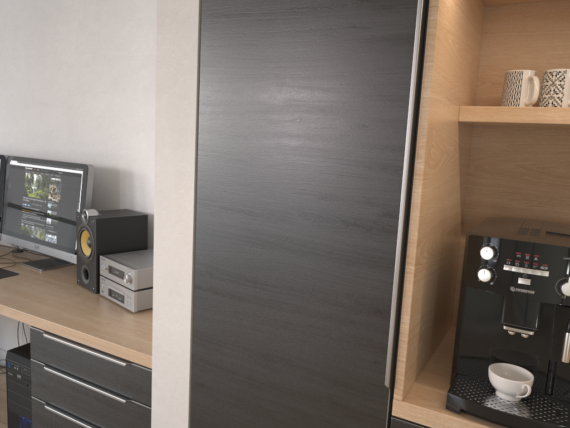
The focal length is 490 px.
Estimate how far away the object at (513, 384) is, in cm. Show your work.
Endpoints: (489, 379), (534, 379)
Physical size: about 10.3 cm
Size in the image = 534 - 489 = 45 px
Depth = focal length * physical size / size in the image = 490 * 10.3 / 45 = 112.2 cm
